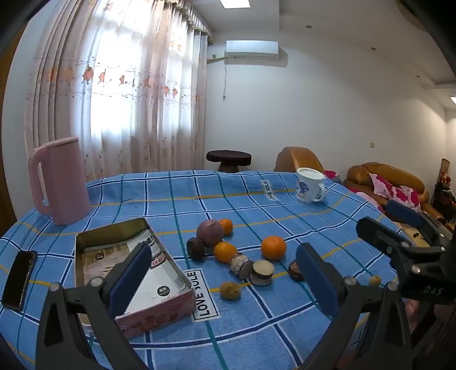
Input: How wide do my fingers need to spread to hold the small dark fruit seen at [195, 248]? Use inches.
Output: Looks like 1.3 in.
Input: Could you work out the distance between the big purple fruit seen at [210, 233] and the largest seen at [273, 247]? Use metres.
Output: Around 0.113 m.
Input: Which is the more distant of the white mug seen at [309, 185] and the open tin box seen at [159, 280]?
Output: The white mug.
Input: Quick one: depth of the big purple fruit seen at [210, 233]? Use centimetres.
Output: About 29.0 cm from the camera.
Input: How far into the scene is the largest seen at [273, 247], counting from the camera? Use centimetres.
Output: The depth is 28.5 cm.
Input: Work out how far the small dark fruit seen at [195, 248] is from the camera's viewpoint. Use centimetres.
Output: Around 27.6 cm.
